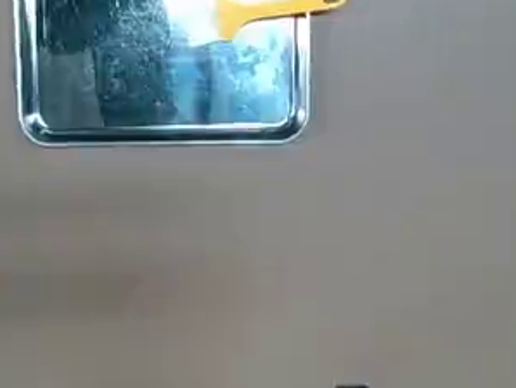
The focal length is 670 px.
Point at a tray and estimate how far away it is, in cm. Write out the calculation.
Position in the image: (122, 59)
Edge pixels: (17, 30), (307, 26)
Size in pixels = sqrt((307 - 17)^2 + (30 - 26)^2) = 290 px
Actual size: about 26.6 cm
Depth = focal length * actual size / size in pixels = 670 * 26.6 / 290 = 61.5 cm
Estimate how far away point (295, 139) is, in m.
0.629
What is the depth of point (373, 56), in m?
0.616
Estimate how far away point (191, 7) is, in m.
0.614
